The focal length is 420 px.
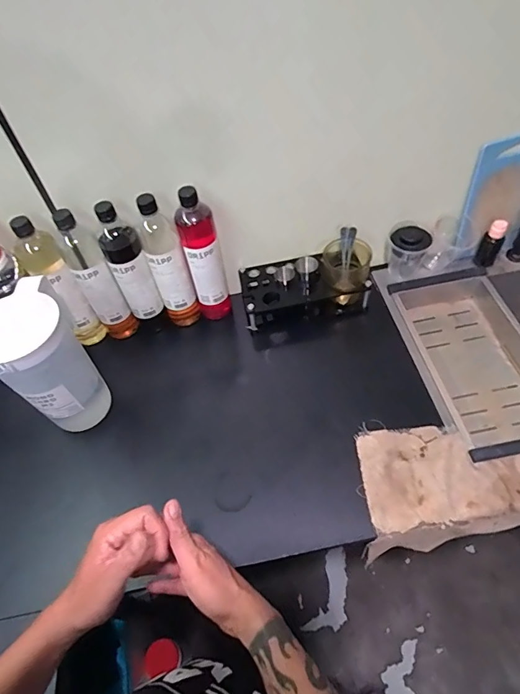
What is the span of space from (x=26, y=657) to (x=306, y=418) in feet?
1.57

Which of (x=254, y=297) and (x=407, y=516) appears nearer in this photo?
(x=407, y=516)

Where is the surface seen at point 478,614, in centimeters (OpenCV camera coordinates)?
(66.1, 80.7, 126.8)

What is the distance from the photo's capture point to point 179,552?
1.326 ft

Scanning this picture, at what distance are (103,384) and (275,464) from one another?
12.93 inches

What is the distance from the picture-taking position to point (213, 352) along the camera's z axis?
814 mm

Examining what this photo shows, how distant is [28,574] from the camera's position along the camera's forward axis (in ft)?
1.99

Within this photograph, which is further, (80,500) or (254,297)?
(254,297)

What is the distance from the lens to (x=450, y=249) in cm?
88.0

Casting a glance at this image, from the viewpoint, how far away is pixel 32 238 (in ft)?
2.19

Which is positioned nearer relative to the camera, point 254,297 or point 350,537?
point 350,537

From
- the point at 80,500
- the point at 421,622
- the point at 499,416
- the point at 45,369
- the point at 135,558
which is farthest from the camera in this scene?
the point at 421,622

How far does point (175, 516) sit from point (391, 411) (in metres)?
0.43

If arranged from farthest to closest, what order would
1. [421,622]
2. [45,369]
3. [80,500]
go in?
1. [421,622]
2. [80,500]
3. [45,369]

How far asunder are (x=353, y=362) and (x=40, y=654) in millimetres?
601

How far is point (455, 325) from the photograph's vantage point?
86.4 centimetres

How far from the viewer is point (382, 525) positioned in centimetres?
60.5

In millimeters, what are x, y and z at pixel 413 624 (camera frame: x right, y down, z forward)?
(467, 845, 1277)

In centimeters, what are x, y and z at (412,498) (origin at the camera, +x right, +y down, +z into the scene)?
(22.7, 22.5, 62.3)

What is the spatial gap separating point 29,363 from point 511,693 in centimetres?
148.5

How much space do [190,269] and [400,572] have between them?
3.988ft

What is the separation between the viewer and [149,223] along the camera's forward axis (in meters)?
0.68

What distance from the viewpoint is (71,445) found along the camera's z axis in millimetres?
731
